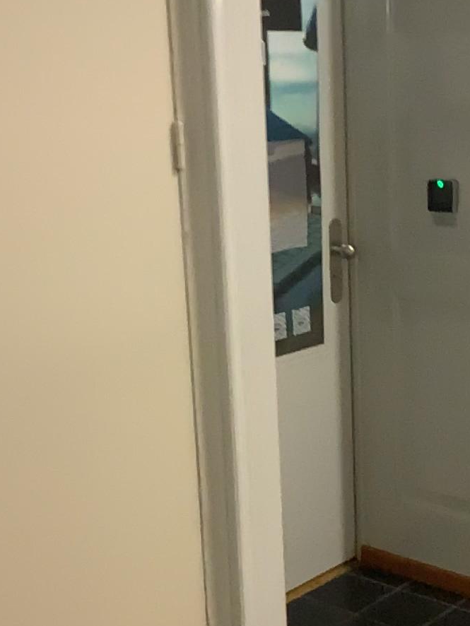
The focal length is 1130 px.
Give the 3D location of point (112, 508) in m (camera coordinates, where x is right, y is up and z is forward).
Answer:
(-0.21, -0.34, 1.95)

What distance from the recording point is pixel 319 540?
3.39m

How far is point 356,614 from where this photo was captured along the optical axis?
10.3 feet

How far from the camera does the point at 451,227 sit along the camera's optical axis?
304 cm

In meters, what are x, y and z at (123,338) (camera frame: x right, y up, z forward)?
(-0.19, -0.04, 1.93)

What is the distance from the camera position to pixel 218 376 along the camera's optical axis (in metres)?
2.07

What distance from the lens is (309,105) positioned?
3208 mm

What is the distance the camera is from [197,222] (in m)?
2.00

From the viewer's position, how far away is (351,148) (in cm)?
319

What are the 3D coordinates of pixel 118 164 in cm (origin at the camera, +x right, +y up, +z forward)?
(-19, 24, 187)

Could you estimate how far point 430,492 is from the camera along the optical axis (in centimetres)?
325

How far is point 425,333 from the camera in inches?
125
